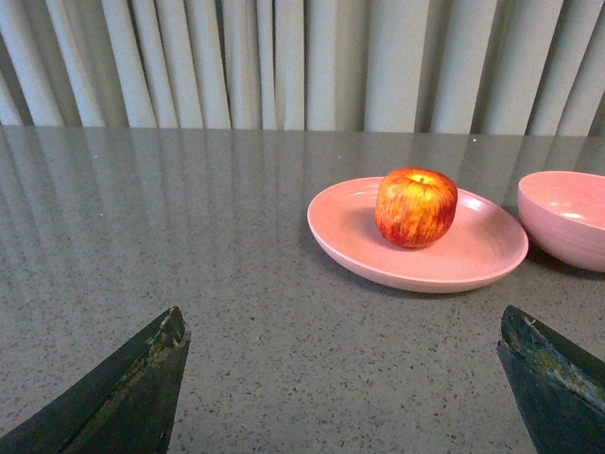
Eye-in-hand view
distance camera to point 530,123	714mm
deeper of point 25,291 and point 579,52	point 579,52
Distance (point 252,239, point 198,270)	65mm
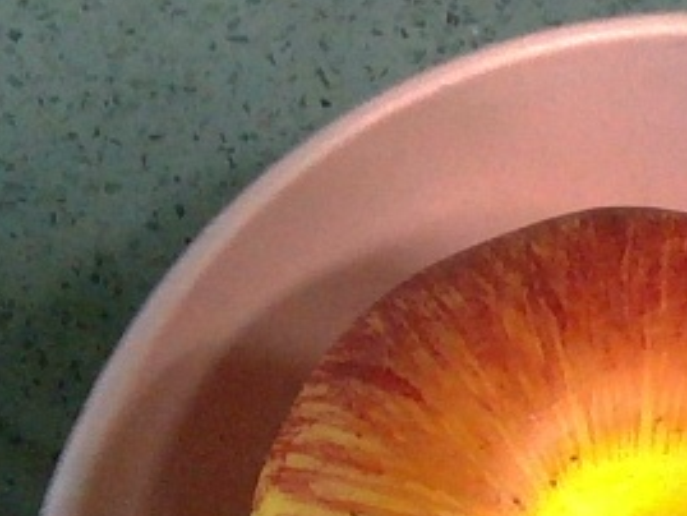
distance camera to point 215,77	189mm
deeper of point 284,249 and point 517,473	point 284,249
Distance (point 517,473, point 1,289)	122mm
